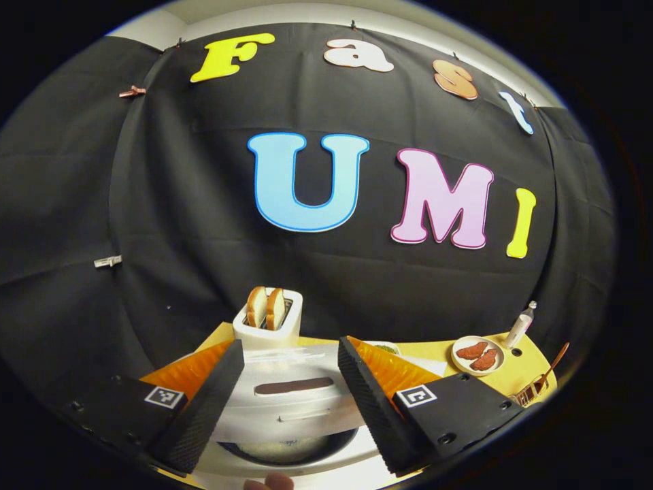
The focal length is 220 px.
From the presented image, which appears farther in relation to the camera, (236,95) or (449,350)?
(449,350)

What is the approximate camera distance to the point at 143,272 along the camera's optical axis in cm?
53.4

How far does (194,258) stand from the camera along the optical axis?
22.50 inches

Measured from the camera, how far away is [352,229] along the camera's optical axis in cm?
57.7

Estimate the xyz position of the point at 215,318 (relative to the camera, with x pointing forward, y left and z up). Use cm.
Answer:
(63.7, 37.3, -28.9)

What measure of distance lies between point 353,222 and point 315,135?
28.5 cm

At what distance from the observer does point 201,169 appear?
19.98 inches

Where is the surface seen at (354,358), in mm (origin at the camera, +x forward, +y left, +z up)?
(119, -21, -80)

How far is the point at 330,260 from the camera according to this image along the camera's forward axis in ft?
1.96

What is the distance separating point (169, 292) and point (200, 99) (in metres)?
0.74

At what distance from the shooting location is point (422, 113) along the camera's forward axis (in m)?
0.49

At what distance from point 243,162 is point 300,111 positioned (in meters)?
0.23

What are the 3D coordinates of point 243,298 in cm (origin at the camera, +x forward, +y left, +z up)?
(61.8, 25.3, -18.9)

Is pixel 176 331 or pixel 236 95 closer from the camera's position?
pixel 236 95

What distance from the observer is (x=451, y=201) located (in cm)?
55.2

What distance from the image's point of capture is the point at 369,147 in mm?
527

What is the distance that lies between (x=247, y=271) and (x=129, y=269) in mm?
439

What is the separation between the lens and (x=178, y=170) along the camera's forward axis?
1.620ft

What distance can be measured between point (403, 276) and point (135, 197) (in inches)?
34.60

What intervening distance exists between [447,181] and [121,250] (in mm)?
1061

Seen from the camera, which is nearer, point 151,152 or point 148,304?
point 151,152
